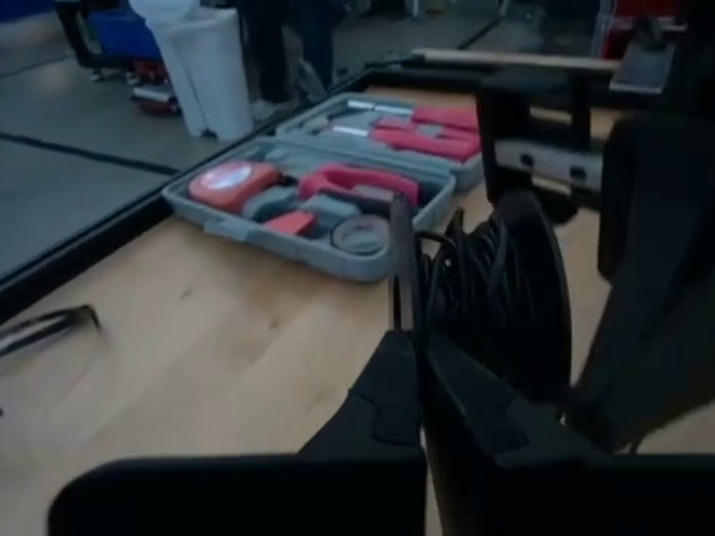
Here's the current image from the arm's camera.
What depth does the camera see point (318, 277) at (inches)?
approximately 12.3 inches

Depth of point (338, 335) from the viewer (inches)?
approximately 10.7 inches

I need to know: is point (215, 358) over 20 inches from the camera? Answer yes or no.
no

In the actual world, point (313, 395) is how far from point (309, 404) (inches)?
approximately 0.2 inches

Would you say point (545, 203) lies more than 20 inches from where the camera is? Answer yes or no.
no

